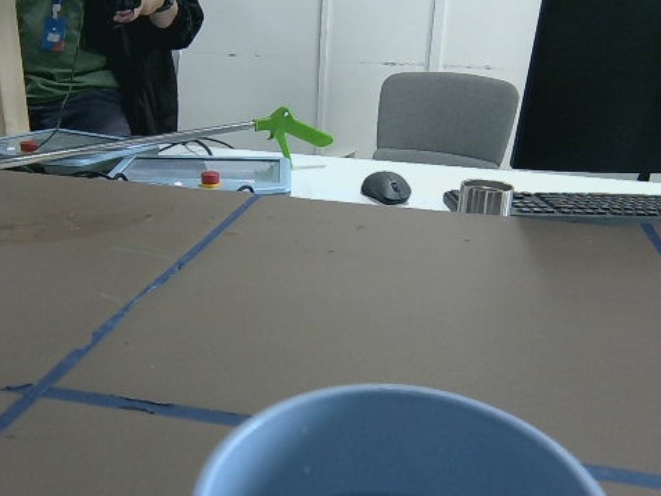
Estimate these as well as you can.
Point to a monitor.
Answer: (658,47)
